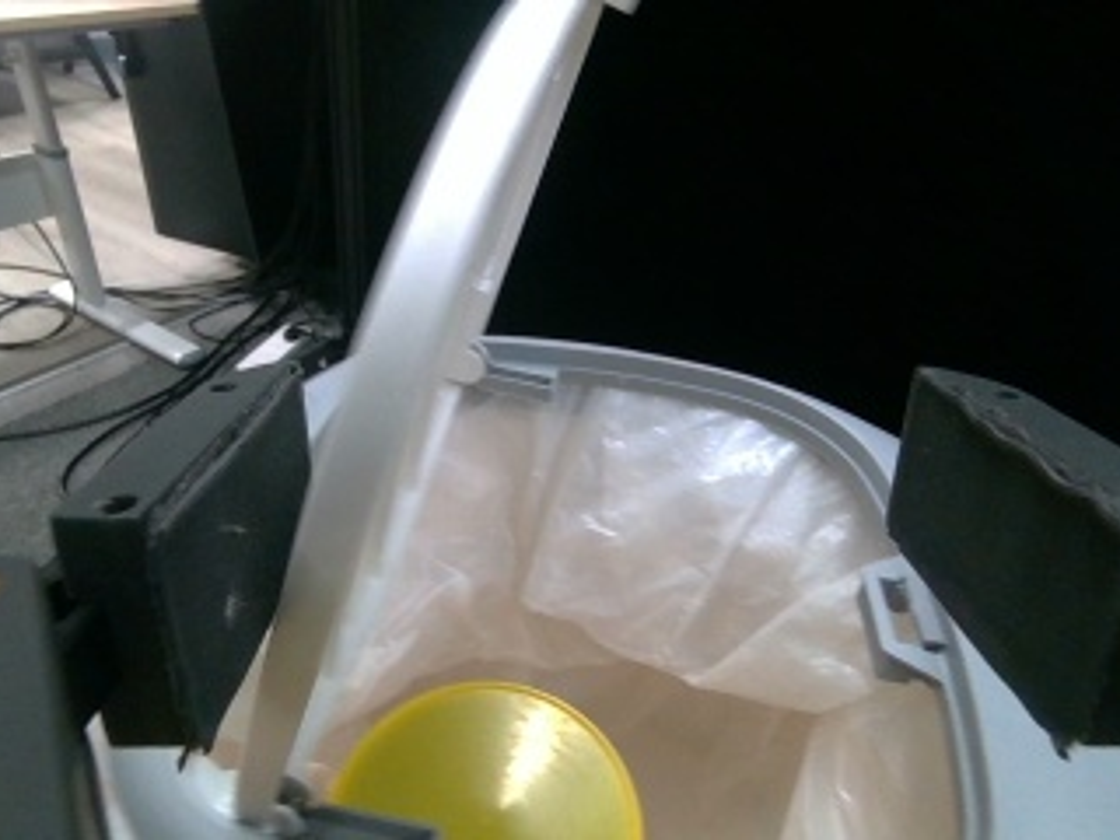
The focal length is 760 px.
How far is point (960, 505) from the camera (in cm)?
9.3
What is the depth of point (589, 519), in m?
0.25
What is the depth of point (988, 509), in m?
0.09
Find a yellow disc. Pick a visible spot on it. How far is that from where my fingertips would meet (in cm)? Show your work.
Where the fingertips would meet: pixel (625, 463), depth ≈ 11.2 cm
Yellow disc: pixel (488, 761), depth ≈ 17.5 cm
Ahead = object depth − fingertip depth = 17.5 − 11.2 = 6.3 cm
Right of the fingertips ≈ -2.6 cm
Down from the fingertips ≈ 7.3 cm
Straight-line distance = √(ahead² + right² + down²) = √(6.3² + (-2.6)² + 7.3²) = 10.0 cm
